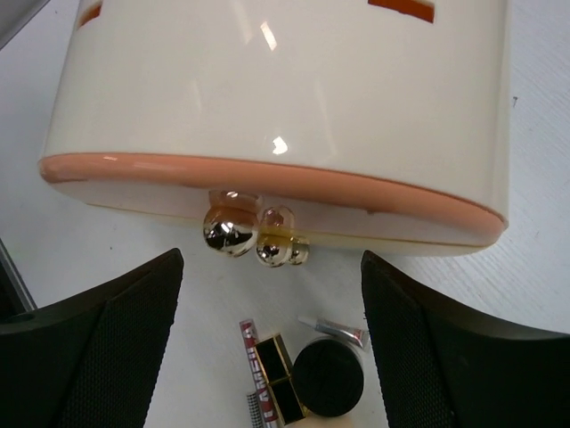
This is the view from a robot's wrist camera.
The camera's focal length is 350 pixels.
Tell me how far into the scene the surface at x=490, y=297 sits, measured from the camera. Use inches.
It's roughly 11.9 in from the lens.
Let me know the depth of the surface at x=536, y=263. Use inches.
It's about 11.7 in away.
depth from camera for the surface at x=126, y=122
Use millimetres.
Roughly 107 mm from the viewpoint.
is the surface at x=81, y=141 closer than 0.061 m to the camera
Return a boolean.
false
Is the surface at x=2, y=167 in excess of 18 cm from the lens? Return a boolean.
true
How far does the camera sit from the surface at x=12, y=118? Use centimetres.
45.6 cm from the camera.
